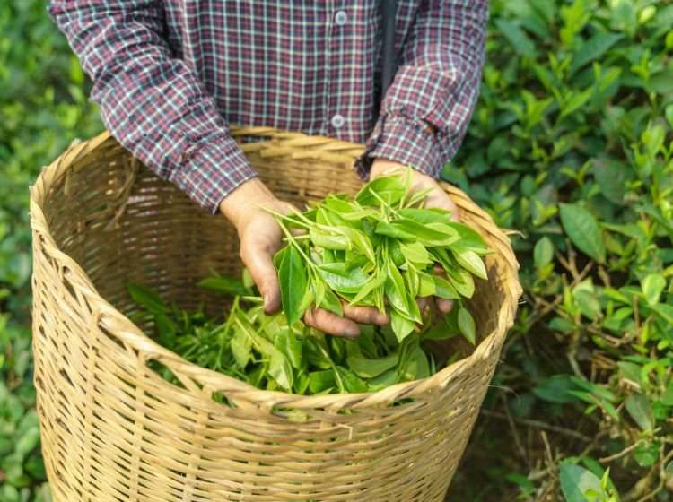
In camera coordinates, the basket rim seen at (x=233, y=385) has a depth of 118 cm.
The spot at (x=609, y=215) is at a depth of 170 cm.
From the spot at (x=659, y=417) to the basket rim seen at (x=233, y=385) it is 63 cm.
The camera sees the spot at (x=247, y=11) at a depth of 157 cm.
